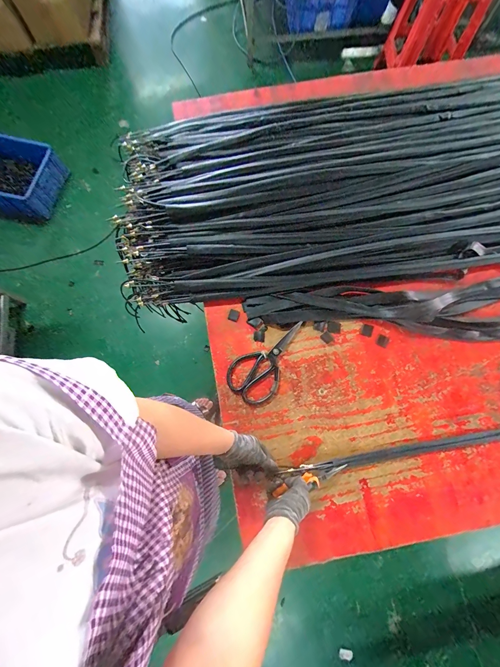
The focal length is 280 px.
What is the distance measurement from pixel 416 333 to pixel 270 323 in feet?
1.114

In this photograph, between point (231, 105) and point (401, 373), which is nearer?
point (401, 373)

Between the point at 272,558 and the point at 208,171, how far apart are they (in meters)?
0.814

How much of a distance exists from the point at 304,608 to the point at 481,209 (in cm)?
159.5

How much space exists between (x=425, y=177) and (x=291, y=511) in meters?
0.861

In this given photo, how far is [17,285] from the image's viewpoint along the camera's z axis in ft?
4.946

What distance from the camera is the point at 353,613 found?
3.805 ft

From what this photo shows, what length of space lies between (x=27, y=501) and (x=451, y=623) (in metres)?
1.689

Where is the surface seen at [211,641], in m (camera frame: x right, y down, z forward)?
(-0.041, 0.328, 0.297)

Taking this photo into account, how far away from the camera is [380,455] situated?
59.3 cm

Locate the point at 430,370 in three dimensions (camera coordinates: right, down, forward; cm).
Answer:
(41.0, 8.5, 63.5)

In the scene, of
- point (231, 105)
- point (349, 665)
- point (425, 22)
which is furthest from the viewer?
point (425, 22)

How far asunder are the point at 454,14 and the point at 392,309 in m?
2.309

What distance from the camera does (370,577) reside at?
118.6 centimetres

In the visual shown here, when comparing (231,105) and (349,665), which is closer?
(231,105)

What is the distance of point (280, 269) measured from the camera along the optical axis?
661 millimetres

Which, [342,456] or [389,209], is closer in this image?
[342,456]

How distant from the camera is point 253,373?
0.632 metres

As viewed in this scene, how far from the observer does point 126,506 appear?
25.9 centimetres

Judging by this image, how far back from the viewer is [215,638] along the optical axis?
0.300 meters

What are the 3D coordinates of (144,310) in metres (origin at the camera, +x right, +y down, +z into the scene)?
(-0.489, -0.109, 1.298)

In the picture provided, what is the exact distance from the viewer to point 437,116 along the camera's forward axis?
2.645 ft

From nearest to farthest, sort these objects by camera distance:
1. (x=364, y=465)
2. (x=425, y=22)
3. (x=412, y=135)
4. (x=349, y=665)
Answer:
(x=364, y=465) → (x=412, y=135) → (x=349, y=665) → (x=425, y=22)
